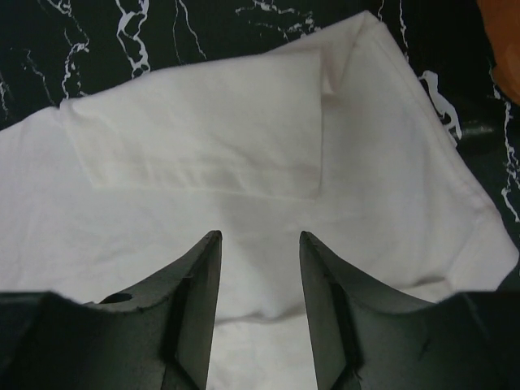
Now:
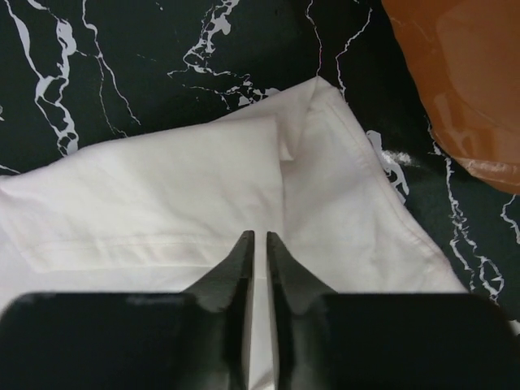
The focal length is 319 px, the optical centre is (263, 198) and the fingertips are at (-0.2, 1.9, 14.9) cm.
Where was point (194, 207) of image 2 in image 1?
[239, 135]
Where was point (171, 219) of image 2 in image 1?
[213, 146]
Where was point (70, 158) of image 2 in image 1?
[132, 81]
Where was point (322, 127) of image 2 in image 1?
[367, 63]
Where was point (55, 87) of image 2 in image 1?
[135, 22]
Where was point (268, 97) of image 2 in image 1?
[316, 31]
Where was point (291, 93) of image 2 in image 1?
[338, 27]
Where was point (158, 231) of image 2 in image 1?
[200, 157]
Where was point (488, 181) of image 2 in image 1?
out of view
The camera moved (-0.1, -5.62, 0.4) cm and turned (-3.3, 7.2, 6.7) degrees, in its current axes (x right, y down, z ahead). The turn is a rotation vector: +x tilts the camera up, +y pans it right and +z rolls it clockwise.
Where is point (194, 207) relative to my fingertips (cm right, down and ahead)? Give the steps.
In image 1: (239, 135)
Lens distortion: small
Without the rotation = (239, 135) rotated by (3.3, -7.2, -6.7) degrees = (189, 120)
Disparity in y = 120 - 207 = -87 px
Pixels from centre = 120 - 198 = -78 px
Depth = (focal length × move down - pixels from centre × move ahead) / disparity = (319 × (-5.62) - (-78) × 0.4) / (-87) = (-1792.78 - (-31.2)) / (-87) = -1761.58 / (-87) = 20.2 cm
Right of the camera = (x - centre x) × depth / focal length = (194 - 263) × 20.2 / 319 = -4.4 cm
Down from the camera = (y - centre y) × depth / focal length = (207 - 198) × 20.2 / 319 = 0.6 cm
From the fingertips = (right, down, depth) - fingertips = (-4.4, 0.6, 20.2) - (-0.2, 1.9, 14.9) = (-4.2, -1.3, 5.3) cm
Is that point where the fingertips would close? no
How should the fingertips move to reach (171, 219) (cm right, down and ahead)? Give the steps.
In image 1: (213, 146)
Lens distortion: small
Without the rotation = (213, 146) rotated by (3.3, -7.2, -6.7) degrees = (163, 134)
Disparity in y = 134 - 219 = -85 px
Pixels from centre = 134 - 198 = -64 px
Depth = (focal length × move down - pixels from centre × move ahead) / disparity = (319 × (-5.62) - (-64) × 0.4) / (-85) = (-1792.78 - (-25.6)) / (-85) = -1767.18 / (-85) = 20.8 cm
Right of the camera = (x - centre x) × depth / focal length = (171 - 263) × 20.8 / 319 = -6.0 cm
Down from the camera = (y - centre y) × depth / focal length = (219 - 198) × 20.8 / 319 = 1.4 cm
From the fingertips = (right, down, depth) - fingertips = (-6.0, 1.4, 20.8) - (-0.2, 1.9, 14.9) = (-5.8, -0.5, 5.9) cm
Is that point where the fingertips would close? no
